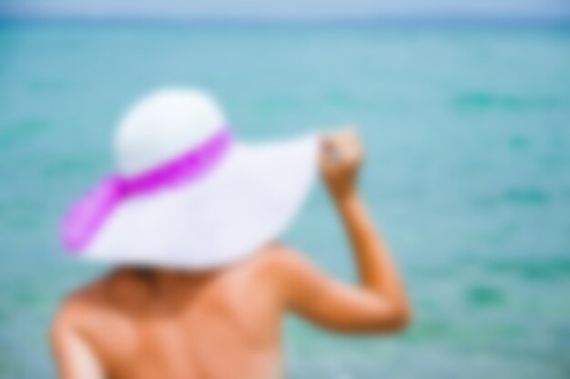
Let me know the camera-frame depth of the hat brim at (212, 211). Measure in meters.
Approximately 2.732 m.

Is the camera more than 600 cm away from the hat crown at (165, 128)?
No.

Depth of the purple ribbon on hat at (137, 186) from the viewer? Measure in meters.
Approximately 2.765 m.

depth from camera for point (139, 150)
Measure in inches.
Approximately 107.7 in.

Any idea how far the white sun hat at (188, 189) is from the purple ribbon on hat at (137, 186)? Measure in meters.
Approximately 0.089 m.

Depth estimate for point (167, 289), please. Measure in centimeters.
Approximately 275.4 cm.

